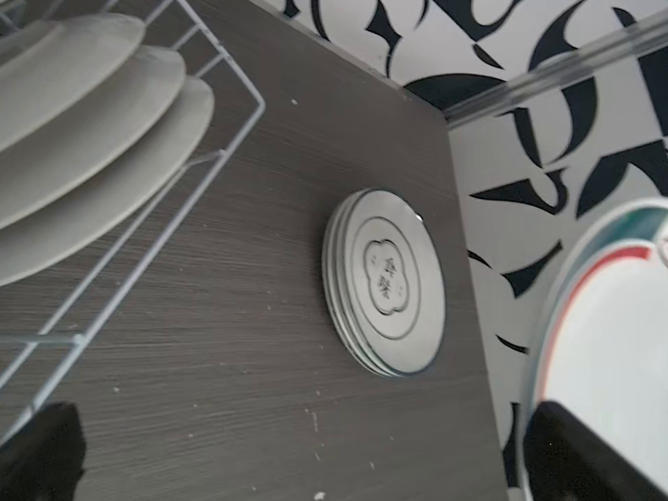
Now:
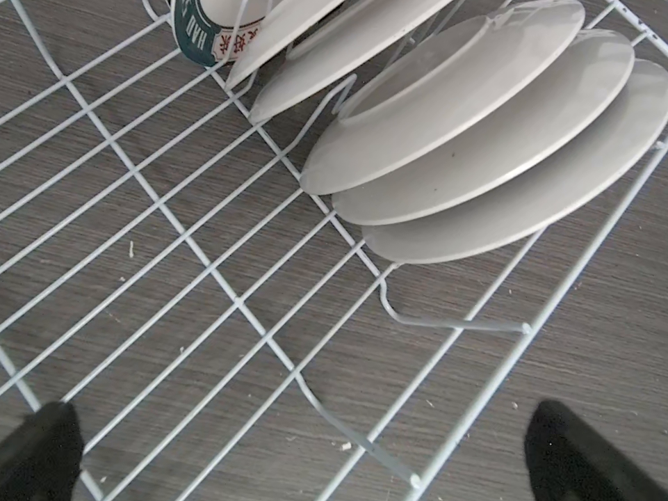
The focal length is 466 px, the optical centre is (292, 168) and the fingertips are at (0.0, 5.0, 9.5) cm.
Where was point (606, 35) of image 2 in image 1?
[166, 56]
